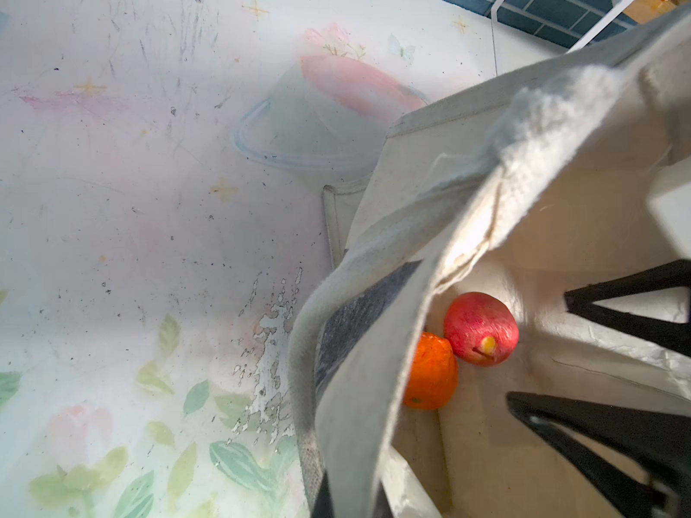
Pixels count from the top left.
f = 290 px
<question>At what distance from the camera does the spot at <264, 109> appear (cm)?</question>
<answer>32.5 cm</answer>
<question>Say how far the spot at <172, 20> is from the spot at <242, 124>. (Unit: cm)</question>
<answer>11.9 cm</answer>
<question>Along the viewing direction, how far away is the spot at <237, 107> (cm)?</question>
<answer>31.4 cm</answer>
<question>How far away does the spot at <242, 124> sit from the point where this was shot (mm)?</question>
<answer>311 mm</answer>
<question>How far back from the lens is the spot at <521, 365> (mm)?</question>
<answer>252 mm</answer>
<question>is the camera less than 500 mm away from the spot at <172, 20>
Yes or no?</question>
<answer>yes</answer>
